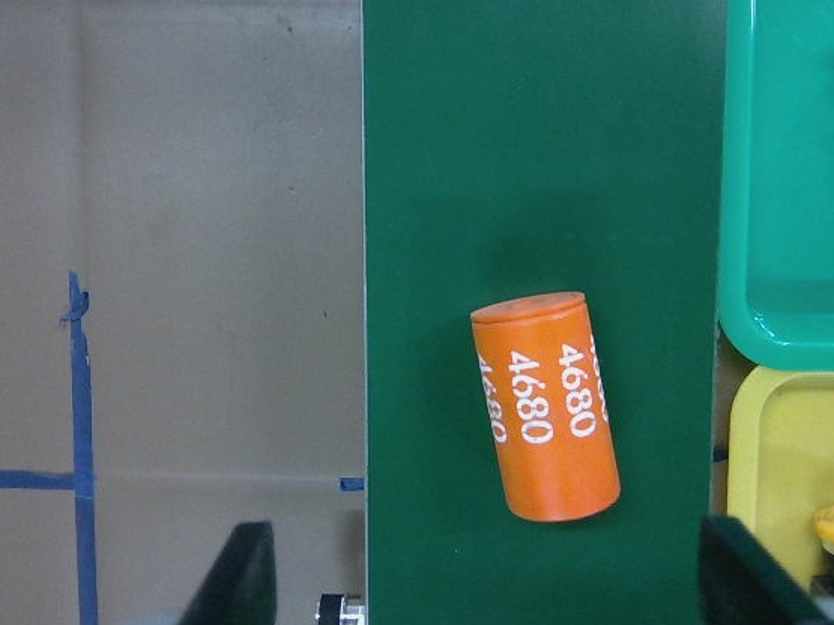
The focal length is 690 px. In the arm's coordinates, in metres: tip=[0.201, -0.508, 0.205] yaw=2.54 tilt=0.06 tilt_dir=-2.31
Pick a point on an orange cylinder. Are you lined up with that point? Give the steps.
Orange cylinder: at (534, 340)
Spot straight below the gripper: (459, 411)
Gap right in the image ~ 0.027 m
Gap up in the image ~ 0.034 m
Image right, in the arm's axes = (cos(yaw), sin(yaw)) = (cos(2.54), sin(2.54)) = (-0.824, 0.566)
Image up, in the arm's axes = (-sin(yaw), cos(yaw)) = (-0.566, -0.824)
Move = gap right * image right + gap up * image up = 0.027 * (-0.824, 0.566) + 0.034 * (-0.566, -0.824) = (-0.041, -0.013) m
New position = tip + move = (0.201, -0.508) + (-0.041, -0.013) = (0.160, -0.521) m
Length of the move = sqrt((-0.041)**2 + (-0.013)**2) = 0.043 m
Lined up (within 0.02 m)? 0.043 >= 0.02, so no
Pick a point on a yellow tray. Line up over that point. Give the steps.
Yellow tray: at (816, 440)
Spot straight below the gripper: (459, 411)
Gap right in the image ~ 0.192 m
Gap up in the image ~ -0.036 m
Image right, in the arm's axes = (cos(yaw), sin(yaw)) = (cos(2.54), sin(2.54)) = (-0.824, 0.566)
Image up, in the arm's axes = (-sin(yaw), cos(yaw)) = (-0.566, -0.824)
Move = gap right * image right + gap up * image up = 0.192 * (-0.824, 0.566) + (-0.036) * (-0.566, -0.824) = (-0.138, 0.138) m
New position = tip + move = (0.201, -0.508) + (-0.138, 0.138) = (0.063, -0.370) m
Length of the move = sqrt((-0.138)**2 + 0.138**2) = 0.195 m
Lined up to begin with (within 0.02 m)? 0.195 >= 0.02, so no
